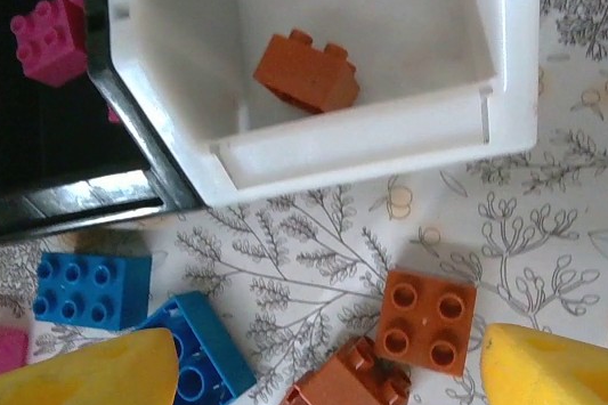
1. Which direction, as seen by the camera, would carry the orange-brown lego near (426, 322) toward the blue lego near (83, 291) rather than away from it: left or right?
left
2. If this picture were projected onto a screen, which side would the blue lego near (83, 291) be on for the audience in front: left or right?
left
3. A hand reaching in from which edge of the photo is more likely to knock the white container near (436, 25), right or left?
right
